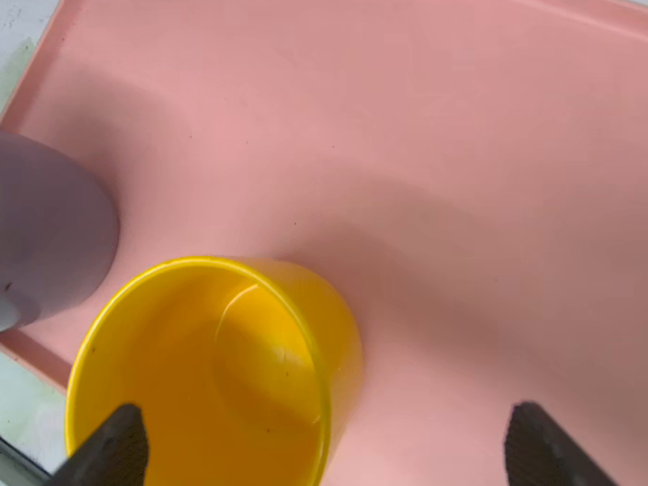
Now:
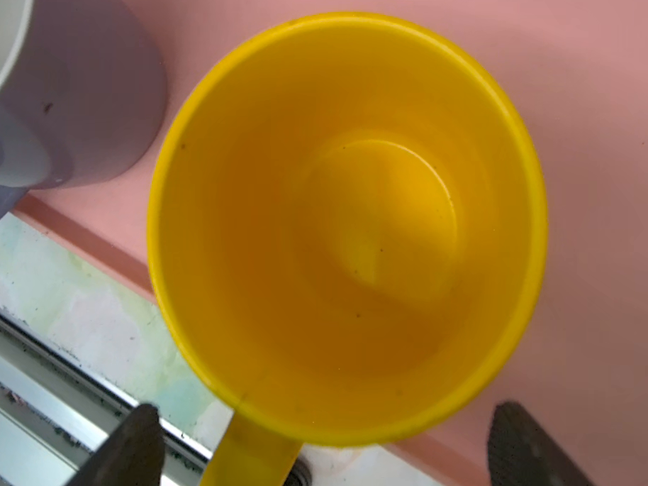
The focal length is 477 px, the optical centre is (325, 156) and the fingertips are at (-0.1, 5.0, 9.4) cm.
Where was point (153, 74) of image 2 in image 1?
[106, 214]
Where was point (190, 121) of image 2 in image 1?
[116, 307]
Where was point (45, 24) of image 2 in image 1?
[7, 217]
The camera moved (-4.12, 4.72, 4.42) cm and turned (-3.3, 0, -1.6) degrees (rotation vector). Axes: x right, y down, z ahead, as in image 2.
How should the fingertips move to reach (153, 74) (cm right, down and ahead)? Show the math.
Match in image 1: (106, 214)
Lens distortion: small, but non-square pixels can throw off triangulation
Estimated depth ≈ 20.3 cm
Right of the camera ≈ -7.3 cm
Down from the camera ≈ -3.3 cm
From the fingertips = (right, down, depth) - fingertips = (-7.3, -3.3, 20.3) - (-0.1, 5.0, 9.4) = (-7.2, -8.3, 10.9) cm
If I closed now, would that point be between the fingertips? no
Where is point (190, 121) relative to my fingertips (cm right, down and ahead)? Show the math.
Match in image 1: (116, 307)
Lens distortion: small, but non-square pixels can throw off triangulation
Estimated depth ≈ 10.4 cm
Right of the camera = (x - centre x) × depth / focal length = (190 - 325) × 10.4 / 477 = -2.9 cm
Down from the camera = (y - centre y) × depth / focal length = (121 - 156) × 10.4 / 477 = -0.8 cm
From the fingertips = (right, down, depth) - fingertips = (-2.9, -0.8, 10.4) - (-0.1, 5.0, 9.4) = (-2.8, -5.8, 1.0) cm
If I closed now, would that point be between the fingertips? no
